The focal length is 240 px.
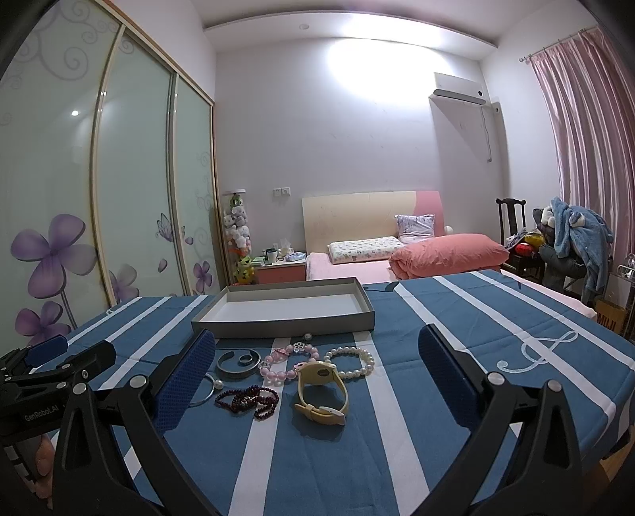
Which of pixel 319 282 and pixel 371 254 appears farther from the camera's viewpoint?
pixel 371 254

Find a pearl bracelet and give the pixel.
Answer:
(351,361)

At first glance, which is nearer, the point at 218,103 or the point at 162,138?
the point at 162,138

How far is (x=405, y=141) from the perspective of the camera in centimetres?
232.4

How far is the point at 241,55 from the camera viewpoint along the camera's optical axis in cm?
208.3

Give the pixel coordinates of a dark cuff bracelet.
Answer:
(237, 363)

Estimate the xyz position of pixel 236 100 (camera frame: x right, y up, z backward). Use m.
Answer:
(-0.891, 1.743, -2.201)

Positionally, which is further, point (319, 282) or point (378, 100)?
point (378, 100)

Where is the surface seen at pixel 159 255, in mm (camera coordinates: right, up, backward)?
(-1037, 18, -1370)

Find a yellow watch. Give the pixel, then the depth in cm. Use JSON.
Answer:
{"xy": [322, 391], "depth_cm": 26.1}

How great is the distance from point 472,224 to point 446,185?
57.2cm

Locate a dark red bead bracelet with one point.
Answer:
(248, 400)

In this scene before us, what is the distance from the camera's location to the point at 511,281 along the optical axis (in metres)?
0.500

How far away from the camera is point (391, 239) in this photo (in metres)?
2.248

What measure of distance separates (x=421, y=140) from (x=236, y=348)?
2.747m

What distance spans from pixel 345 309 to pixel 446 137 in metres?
2.768

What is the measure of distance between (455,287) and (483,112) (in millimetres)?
3191

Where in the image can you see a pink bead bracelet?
[284,363]

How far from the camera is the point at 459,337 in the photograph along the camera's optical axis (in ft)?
1.067

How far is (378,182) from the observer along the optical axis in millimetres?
2402

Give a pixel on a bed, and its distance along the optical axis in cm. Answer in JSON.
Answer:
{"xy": [352, 270], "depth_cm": 184.2}

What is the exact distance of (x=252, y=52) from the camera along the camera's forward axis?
2081 mm

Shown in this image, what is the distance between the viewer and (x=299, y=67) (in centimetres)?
214.5
